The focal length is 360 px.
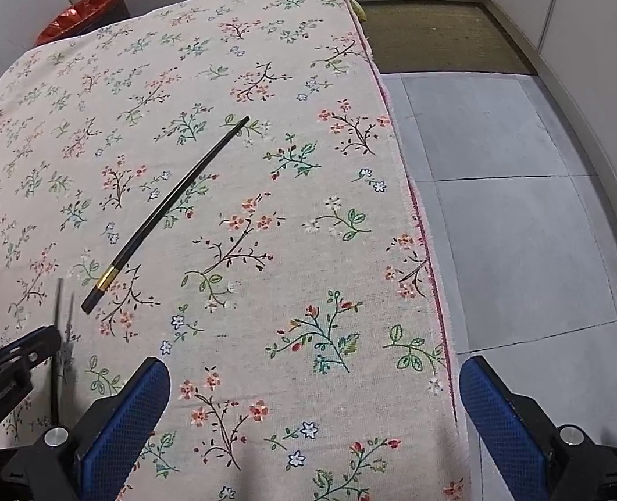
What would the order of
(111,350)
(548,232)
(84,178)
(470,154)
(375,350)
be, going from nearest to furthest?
1. (375,350)
2. (111,350)
3. (84,178)
4. (548,232)
5. (470,154)

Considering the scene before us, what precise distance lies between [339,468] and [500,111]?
74.8 cm

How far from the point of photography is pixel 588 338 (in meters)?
0.436

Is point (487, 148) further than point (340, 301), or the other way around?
point (487, 148)

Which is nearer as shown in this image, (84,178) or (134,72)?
(84,178)

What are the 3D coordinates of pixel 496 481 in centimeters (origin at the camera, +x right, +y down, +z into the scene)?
(27.0, 33.0, 38.4)

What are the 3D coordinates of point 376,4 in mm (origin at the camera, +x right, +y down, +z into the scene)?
(198, -738, 878)

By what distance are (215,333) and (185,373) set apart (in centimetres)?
3.1

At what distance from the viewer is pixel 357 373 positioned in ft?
0.590

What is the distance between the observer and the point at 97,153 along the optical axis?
0.972 feet

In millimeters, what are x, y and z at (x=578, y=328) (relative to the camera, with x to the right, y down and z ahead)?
(434, 122, 446)

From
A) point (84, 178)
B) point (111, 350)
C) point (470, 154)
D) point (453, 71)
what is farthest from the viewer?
point (453, 71)

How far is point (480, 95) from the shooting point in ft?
2.205

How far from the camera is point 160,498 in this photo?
162 millimetres

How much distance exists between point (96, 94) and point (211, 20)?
0.542 ft

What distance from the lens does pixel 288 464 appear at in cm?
16.4

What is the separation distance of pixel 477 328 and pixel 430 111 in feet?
1.441

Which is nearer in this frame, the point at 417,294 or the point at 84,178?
the point at 417,294

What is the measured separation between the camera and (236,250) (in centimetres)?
22.6

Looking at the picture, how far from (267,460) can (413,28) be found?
39.61 inches

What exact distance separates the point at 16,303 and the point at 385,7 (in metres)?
1.103

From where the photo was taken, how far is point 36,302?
239mm

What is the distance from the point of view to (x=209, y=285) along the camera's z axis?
8.57 inches
